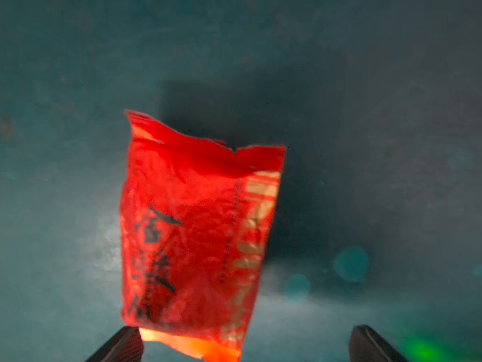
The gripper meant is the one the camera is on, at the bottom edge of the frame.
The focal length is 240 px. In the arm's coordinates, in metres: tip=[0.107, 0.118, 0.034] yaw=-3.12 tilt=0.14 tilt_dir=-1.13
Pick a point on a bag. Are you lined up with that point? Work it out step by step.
Bag: pixel (198, 190)
Where the gripper would land: (238, 344)
Gap right in the picture ≈ -0.014 m
Gap up in the picture ≈ 0.057 m
Picture right, in the arm's axes = (cos(yaw), sin(yaw)) = (cos(-3.12), sin(-3.12)) = (-1.000, -0.022)
Picture up, in the arm's axes = (-sin(yaw), cos(yaw)) = (0.022, -1.000)
Move = gap right · picture right + gap up · picture up = -0.014 · (-1.000, -0.022) + 0.057 · (0.022, -1.000) = (0.015, -0.057) m
Goal = tip + move = (0.107, 0.118) + (0.015, -0.057) = (0.122, 0.061) m
Distance to move = √(0.015² + (-0.057)²) = 0.059 m
Lined up (within 0.02 m)? 0.059 ≥ 0.02, so no
